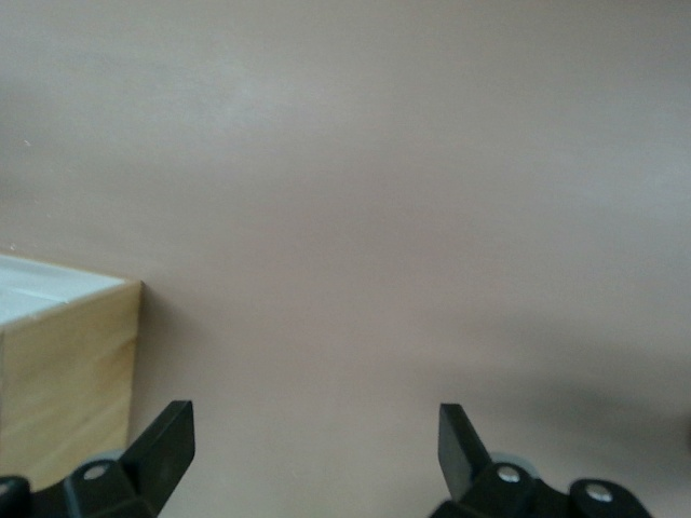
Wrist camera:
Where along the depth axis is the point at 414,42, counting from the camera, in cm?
44.9

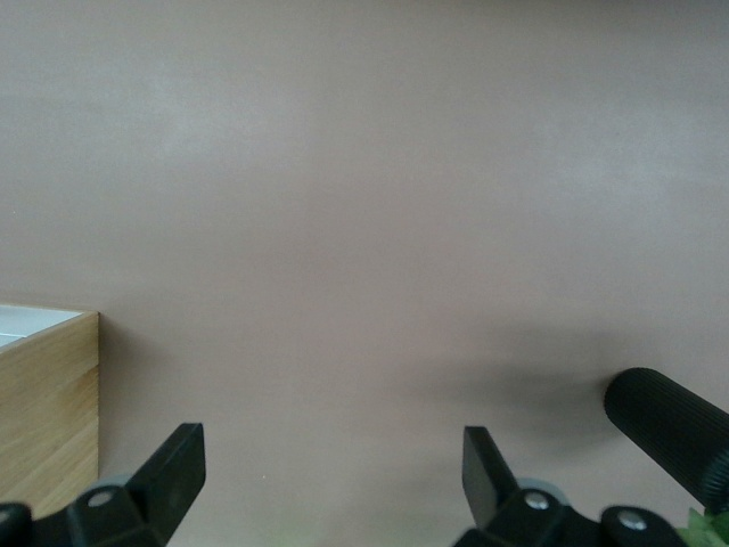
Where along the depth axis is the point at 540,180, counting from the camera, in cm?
55.6

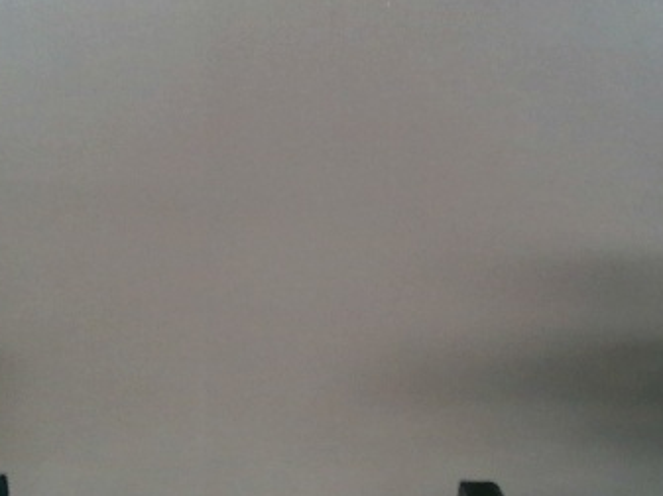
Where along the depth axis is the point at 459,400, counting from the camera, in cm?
60.5

